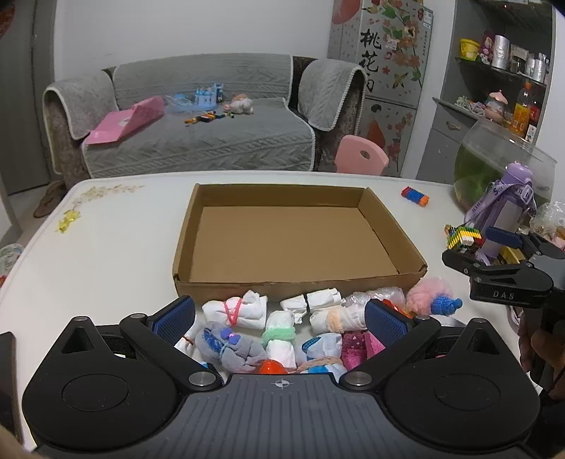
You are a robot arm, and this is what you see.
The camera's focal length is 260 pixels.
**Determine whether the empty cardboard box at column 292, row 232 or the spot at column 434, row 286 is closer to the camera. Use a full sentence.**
Looking at the empty cardboard box at column 292, row 232 and the spot at column 434, row 286, what sits nearer the lens is the spot at column 434, row 286.

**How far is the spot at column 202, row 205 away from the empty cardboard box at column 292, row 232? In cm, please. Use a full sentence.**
The segment joining the spot at column 202, row 205 and the empty cardboard box at column 292, row 232 has a length of 16.7 cm.

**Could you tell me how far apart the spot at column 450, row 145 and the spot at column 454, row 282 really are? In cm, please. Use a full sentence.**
As the crow flies, the spot at column 450, row 145 to the spot at column 454, row 282 is 115.7 cm.

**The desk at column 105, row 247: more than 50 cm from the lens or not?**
Nope.

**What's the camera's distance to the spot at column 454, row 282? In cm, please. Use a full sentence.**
From the viewpoint of this photo, the spot at column 454, row 282 is 38.1 cm away.

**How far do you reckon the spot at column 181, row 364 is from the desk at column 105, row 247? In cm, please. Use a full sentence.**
A straight line from the spot at column 181, row 364 to the desk at column 105, row 247 would be 40.6 cm long.

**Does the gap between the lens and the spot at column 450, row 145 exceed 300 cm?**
Nope.

